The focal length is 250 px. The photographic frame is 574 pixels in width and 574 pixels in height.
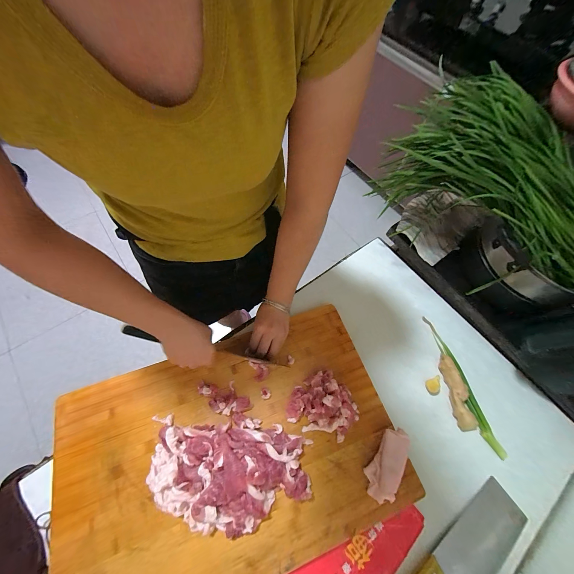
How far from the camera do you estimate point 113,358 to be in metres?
1.143

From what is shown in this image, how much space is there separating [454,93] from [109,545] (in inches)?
38.25

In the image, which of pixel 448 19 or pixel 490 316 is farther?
pixel 448 19

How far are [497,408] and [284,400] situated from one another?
1.459 ft

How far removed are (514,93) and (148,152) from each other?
0.587 metres

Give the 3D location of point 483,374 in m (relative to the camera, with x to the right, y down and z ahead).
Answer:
(0.428, 0.191, 0.535)

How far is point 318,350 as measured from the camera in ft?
1.706

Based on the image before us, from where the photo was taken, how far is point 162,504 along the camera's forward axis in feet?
1.244

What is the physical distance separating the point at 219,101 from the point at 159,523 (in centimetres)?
56.9

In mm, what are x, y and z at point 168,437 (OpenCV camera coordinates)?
(-198, 251, 410)

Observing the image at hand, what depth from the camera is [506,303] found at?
0.502 meters

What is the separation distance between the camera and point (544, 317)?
454 mm

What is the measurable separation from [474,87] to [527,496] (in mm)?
743

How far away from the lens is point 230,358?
0.502 metres

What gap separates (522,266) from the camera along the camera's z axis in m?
0.435

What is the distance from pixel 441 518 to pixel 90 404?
25.72 inches

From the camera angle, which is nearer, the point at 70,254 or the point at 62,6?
the point at 62,6

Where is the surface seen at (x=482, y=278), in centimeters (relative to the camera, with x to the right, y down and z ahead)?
(42.4, -1.9, 53.2)

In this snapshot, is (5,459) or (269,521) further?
(5,459)

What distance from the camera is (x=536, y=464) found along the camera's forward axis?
1.527 ft

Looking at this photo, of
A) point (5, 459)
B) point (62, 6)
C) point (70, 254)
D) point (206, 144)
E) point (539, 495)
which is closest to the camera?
point (62, 6)

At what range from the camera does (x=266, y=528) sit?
0.386m

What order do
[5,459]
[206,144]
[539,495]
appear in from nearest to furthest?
[206,144]
[539,495]
[5,459]
